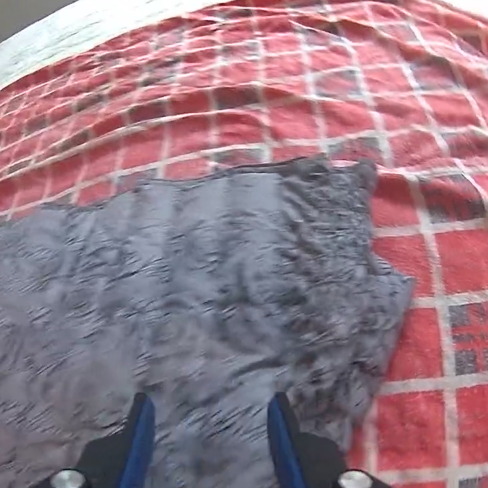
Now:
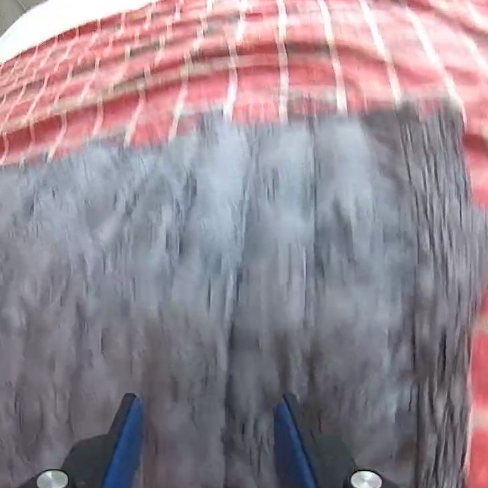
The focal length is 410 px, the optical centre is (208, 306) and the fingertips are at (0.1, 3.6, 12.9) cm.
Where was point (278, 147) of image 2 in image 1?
[200, 210]
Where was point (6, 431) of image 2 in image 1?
out of view
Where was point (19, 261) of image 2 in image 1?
out of view
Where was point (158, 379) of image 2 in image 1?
[87, 426]
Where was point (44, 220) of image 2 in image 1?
[4, 283]
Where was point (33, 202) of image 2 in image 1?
out of view
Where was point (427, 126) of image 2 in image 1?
[337, 183]
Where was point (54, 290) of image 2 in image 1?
[11, 346]
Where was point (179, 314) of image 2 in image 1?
[102, 370]
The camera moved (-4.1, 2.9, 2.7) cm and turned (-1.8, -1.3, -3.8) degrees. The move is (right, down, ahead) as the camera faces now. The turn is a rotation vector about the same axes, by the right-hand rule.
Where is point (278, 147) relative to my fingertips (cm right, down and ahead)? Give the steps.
Match in image 1: (200, 210)
Lens distortion: too large to triangulate
Depth ≈ 24.4 cm
Right of the camera ≈ 4.5 cm
Down from the camera ≈ -10.2 cm
From the fingertips = (right, down, depth) - fingertips = (4.5, -10.2, 24.4) - (0.1, 3.6, 12.9) = (4.4, -13.8, 11.5) cm
Between the fingers? no
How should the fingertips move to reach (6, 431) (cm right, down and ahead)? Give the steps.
Match in image 1: out of view, so can't triangulate
Depth ≈ 21.9 cm
Right of the camera ≈ -12.3 cm
Down from the camera ≈ 7.6 cm
From the fingertips = (right, down, depth) - fingertips = (-12.3, 7.6, 21.9) - (0.1, 3.6, 12.9) = (-12.4, 4.0, 9.0) cm
Between the fingers? no
